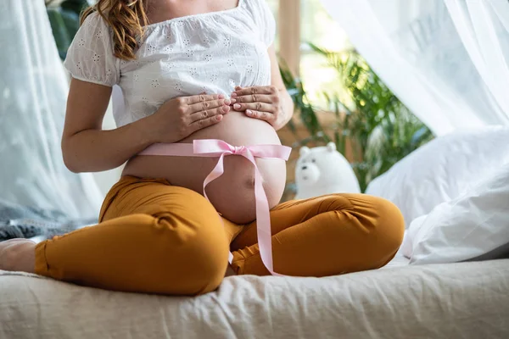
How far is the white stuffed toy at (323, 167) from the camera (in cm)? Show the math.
Endpoints: (295, 180), (357, 180)
Actual size ~ 20.1 cm
Size in pixels = 357 - 295 = 62 px
Focal length ~ 660 px
Distance = focal length * actual size / size in pixels = 660 * 20.1 / 62 = 214.0 cm
